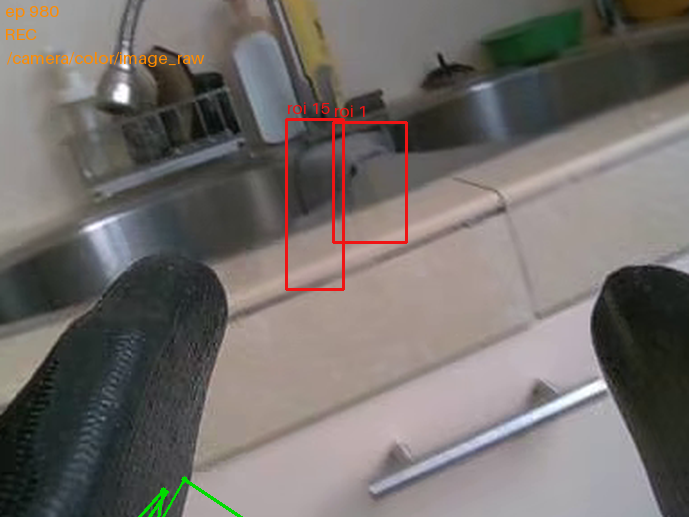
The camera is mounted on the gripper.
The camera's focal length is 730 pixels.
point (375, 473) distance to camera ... 42.7 cm
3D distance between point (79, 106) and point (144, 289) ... 81.4 cm
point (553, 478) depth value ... 46.1 cm
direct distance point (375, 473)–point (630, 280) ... 35.3 cm
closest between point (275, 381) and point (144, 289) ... Point (144, 289)
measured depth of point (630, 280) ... 9.6 cm
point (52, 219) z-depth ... 88.2 cm
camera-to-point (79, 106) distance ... 83.2 cm
